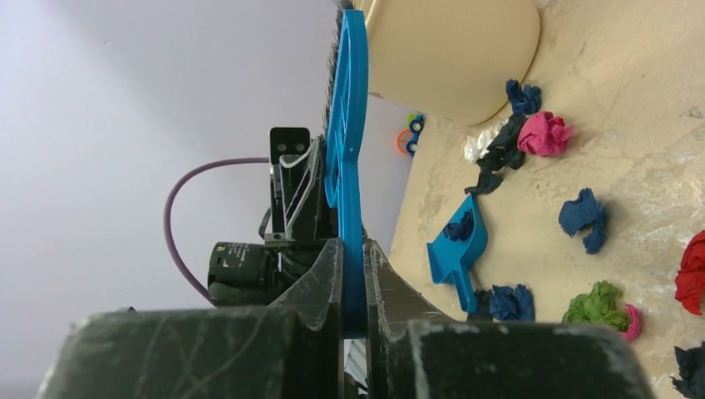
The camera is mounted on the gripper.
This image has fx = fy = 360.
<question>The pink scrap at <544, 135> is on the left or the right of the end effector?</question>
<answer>right</answer>
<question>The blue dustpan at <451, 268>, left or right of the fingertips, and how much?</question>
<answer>13.7 cm to the right</answer>
